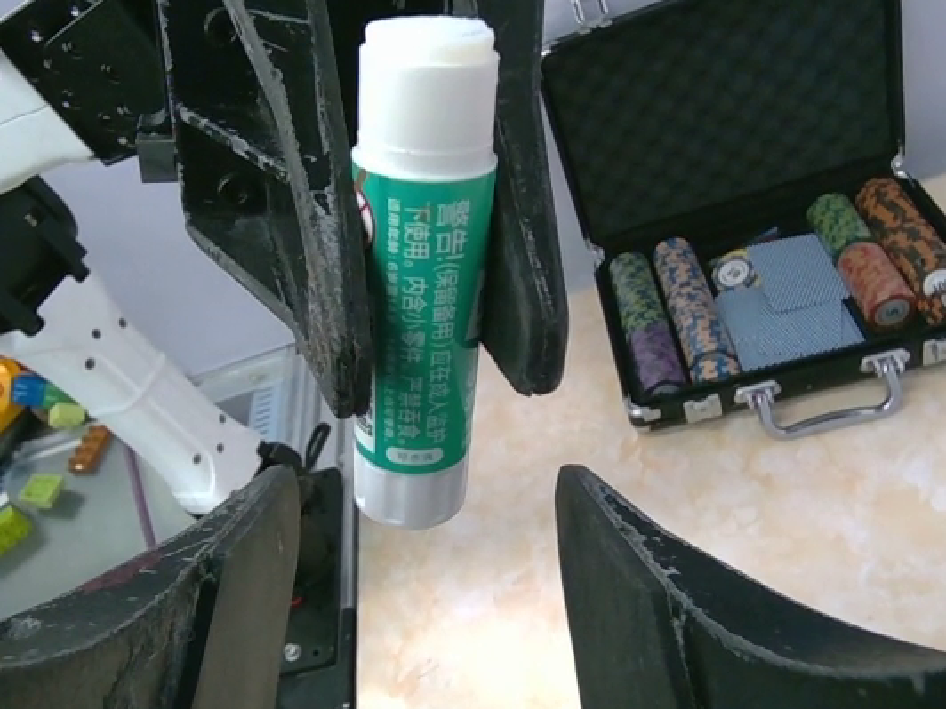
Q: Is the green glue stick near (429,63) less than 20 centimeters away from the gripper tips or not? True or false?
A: True.
